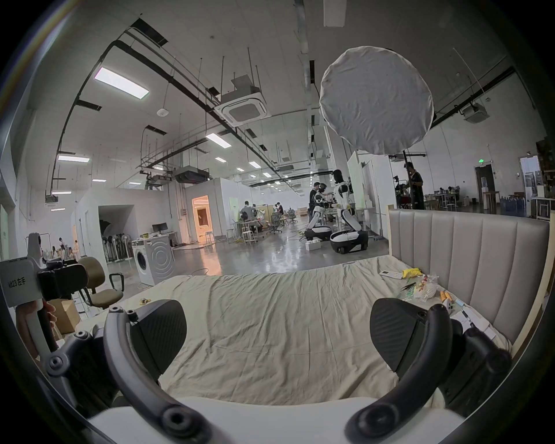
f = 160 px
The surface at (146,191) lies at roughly 6.19 meters from the camera.
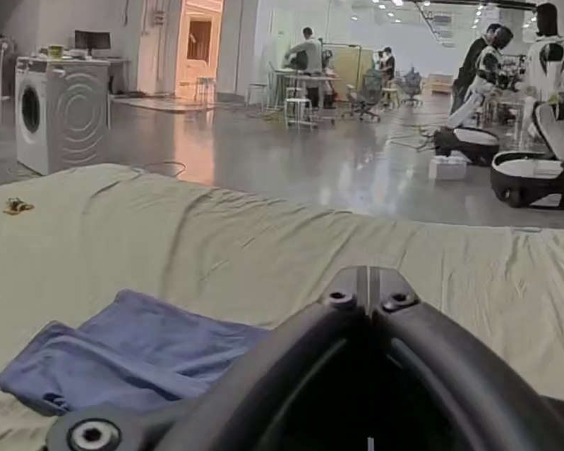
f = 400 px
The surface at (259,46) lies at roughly 7.02 meters from the camera.
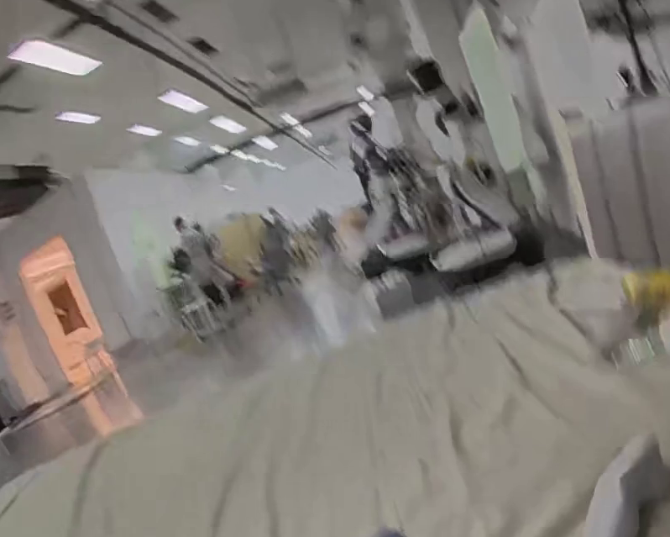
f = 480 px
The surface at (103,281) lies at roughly 7.19 meters from the camera.
